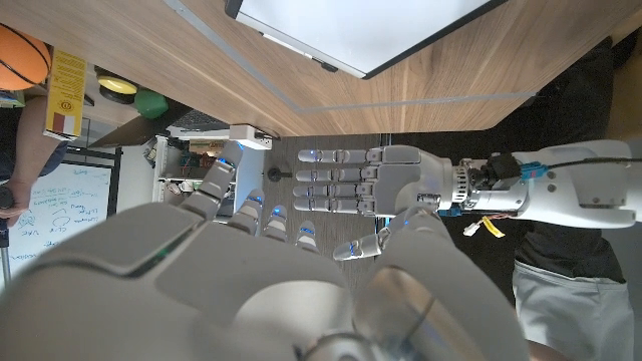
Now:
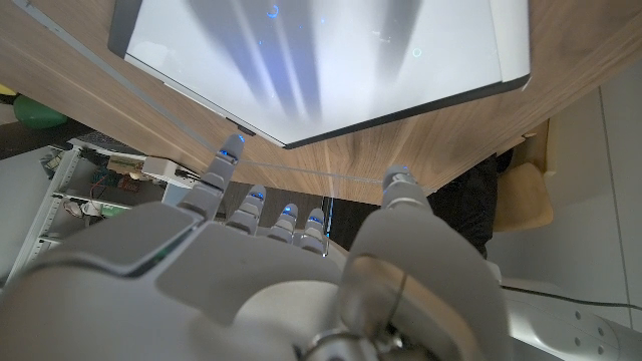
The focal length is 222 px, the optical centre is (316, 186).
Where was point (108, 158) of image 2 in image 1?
[188, 143]
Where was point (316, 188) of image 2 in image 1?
[385, 124]
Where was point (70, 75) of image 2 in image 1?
[183, 55]
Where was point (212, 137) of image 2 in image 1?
[290, 88]
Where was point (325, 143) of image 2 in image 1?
[406, 62]
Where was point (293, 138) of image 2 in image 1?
[374, 64]
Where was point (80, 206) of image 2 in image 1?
[178, 185]
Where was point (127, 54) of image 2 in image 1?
[239, 12]
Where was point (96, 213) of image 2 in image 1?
[190, 189]
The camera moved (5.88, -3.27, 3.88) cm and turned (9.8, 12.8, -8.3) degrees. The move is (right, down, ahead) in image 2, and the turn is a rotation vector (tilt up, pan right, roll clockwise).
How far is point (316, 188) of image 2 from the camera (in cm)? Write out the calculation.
Same point in image 1: (385, 124)
Lens distortion: small
Without the rotation = (385, 124) rotated by (-9.8, -12.8, 8.3) degrees = (337, 172)
Disparity in x = 337 − 316 = 21 px
Pixels from centre = 337 − 316 = 21 px
Depth = (focal length × move right − pixels from centre × move ahead) ÷ disparity = (222 × 5.88 − 21 × 3.88) ÷ 21 = (1305.36 − 81.48) ÷ 21 = 1223.88 ÷ 21 = 58.3 cm
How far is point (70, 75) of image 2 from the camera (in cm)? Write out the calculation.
Same point in image 1: (183, 55)
Lens distortion: small, but non-square pixels can throw off triangulation
Estimated depth ≈ 28.5 cm
